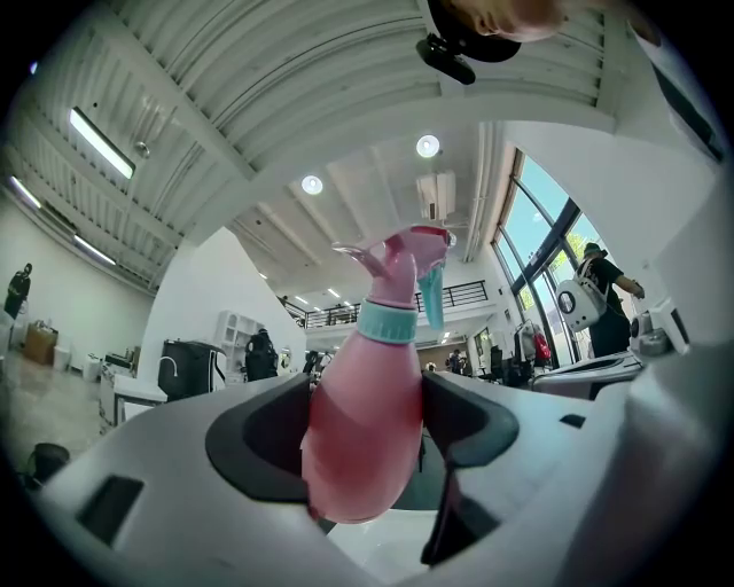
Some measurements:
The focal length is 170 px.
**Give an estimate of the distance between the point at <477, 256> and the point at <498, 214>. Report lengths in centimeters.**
224.6 centimeters

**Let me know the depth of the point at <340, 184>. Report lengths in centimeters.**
482.4 centimeters

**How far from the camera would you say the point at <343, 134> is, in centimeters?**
104.1 centimeters

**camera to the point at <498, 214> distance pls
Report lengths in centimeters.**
406.7 centimeters

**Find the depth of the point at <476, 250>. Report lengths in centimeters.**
586.1 centimeters

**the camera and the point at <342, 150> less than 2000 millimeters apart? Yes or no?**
yes

